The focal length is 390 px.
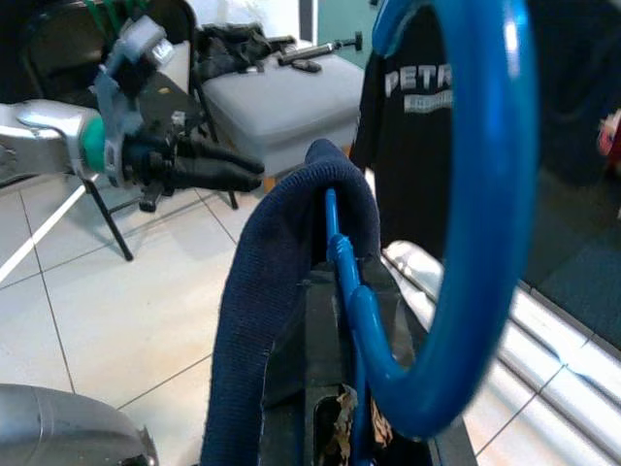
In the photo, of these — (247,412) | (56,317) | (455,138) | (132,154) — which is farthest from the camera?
(56,317)

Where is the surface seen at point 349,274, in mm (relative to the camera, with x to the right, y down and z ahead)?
(8, 9, 81)

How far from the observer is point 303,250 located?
0.119 meters

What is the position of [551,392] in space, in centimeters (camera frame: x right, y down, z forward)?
(55.7, 37.8, 90.4)

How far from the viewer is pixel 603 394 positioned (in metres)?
0.898

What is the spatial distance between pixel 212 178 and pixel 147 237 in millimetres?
1013

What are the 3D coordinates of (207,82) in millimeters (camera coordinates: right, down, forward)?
(-331, -470, 1252)

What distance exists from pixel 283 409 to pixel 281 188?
0.069 meters

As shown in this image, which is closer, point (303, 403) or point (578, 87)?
point (303, 403)

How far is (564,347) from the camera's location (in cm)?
97.6

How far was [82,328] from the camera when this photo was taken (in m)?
1.020

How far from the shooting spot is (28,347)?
978 millimetres

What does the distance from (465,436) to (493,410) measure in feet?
3.209

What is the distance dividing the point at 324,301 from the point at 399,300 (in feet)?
0.046

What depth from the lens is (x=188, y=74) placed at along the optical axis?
116.8cm

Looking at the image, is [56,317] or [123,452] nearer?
[123,452]

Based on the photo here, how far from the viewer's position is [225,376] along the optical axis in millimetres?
107

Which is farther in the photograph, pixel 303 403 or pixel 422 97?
pixel 422 97

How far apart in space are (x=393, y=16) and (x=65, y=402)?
477mm

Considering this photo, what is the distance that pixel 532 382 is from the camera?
919 mm

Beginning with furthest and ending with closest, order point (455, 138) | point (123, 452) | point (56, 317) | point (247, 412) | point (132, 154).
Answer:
point (56, 317), point (123, 452), point (132, 154), point (247, 412), point (455, 138)

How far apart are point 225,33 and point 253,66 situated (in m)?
0.129

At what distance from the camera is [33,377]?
92.8cm
